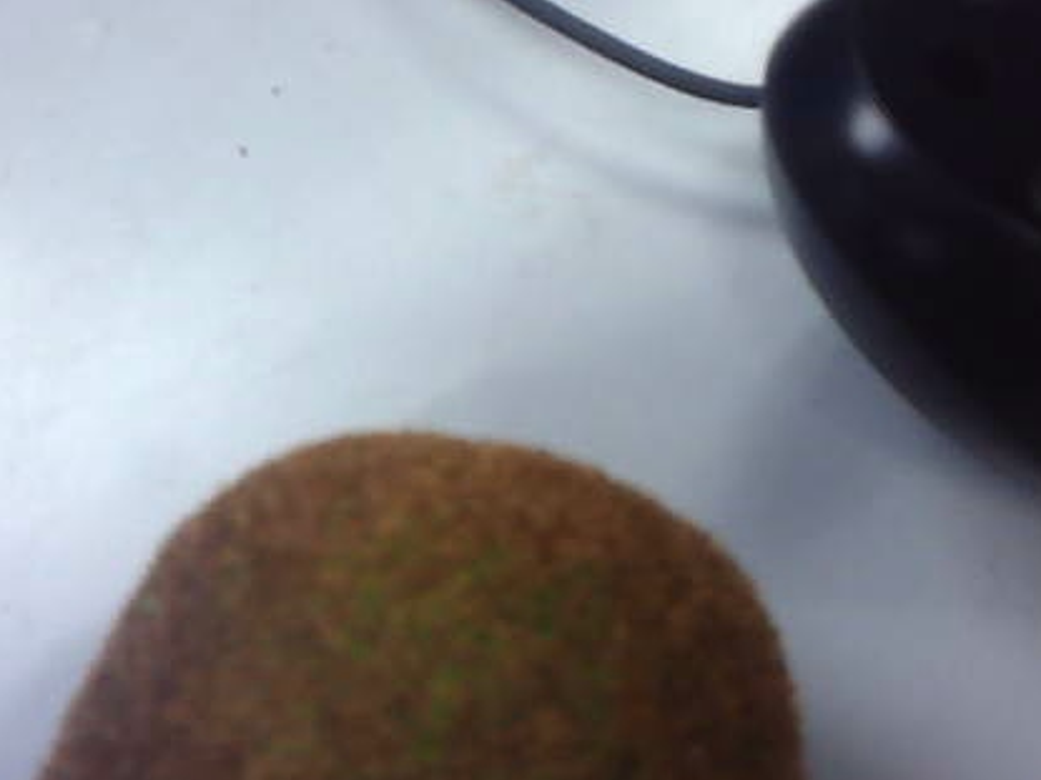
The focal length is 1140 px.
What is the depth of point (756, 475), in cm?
12.2
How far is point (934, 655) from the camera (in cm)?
11.2
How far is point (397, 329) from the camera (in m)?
0.135
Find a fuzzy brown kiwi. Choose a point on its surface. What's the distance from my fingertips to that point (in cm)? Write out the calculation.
Where the fingertips would meet: at (419, 759), depth ≈ 9.6 cm
Fuzzy brown kiwi: at (430, 675), depth ≈ 6.5 cm
Forward = object depth - fingertip depth = 6.5 - 9.6 = -3.1 cm
Right of the fingertips ≈ 0.3 cm
Down from the fingertips ≈ -1.7 cm
Straight-line distance = √(forward² + right² + down²) = √((-3.1)² + 0.3² + (-1.7)²) = 3.5 cm
